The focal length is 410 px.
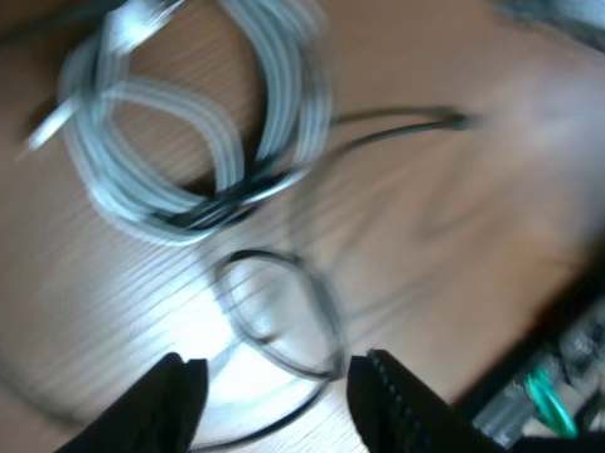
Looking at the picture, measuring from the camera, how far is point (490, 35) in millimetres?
283

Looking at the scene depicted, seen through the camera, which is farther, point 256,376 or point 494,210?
point 494,210

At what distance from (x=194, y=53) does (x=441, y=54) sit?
0.525 ft

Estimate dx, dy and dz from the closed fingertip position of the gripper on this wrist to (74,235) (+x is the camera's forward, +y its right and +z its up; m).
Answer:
(0.095, -0.102, 0.029)

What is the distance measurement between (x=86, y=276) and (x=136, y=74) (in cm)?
10.1

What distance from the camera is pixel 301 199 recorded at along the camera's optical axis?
243 millimetres

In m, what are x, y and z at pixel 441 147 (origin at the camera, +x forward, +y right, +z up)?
(0.284, 0.094, 0.053)

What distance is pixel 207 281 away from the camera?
22.6cm

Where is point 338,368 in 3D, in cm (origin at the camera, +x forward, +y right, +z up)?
(28.4, 2.4, -9.8)

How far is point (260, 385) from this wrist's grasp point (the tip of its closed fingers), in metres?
0.178

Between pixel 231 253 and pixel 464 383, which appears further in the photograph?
pixel 464 383

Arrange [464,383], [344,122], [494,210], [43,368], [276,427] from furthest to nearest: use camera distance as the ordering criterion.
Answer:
[464,383], [494,210], [276,427], [344,122], [43,368]

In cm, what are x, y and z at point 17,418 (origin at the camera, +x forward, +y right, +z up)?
(19.4, -14.4, -9.7)

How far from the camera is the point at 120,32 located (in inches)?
7.08

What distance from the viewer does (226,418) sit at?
9.90 inches

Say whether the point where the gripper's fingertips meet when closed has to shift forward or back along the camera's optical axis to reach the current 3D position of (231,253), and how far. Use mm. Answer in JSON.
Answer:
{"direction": "forward", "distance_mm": 134}

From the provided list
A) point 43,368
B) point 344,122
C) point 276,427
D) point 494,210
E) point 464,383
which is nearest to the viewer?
point 43,368

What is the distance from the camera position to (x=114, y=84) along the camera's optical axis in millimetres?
184

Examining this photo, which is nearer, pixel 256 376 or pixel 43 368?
pixel 43 368

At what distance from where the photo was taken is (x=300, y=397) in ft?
0.902

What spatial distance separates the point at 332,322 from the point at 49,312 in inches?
6.54

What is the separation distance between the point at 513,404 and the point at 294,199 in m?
0.270

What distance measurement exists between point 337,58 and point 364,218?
9.8 cm

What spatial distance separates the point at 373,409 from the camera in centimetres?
8.9

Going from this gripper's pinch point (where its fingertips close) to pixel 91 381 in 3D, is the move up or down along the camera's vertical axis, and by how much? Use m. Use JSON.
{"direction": "down", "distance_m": 0.049}

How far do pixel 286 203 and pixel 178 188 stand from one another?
63 mm

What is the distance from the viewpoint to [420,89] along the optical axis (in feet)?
0.872
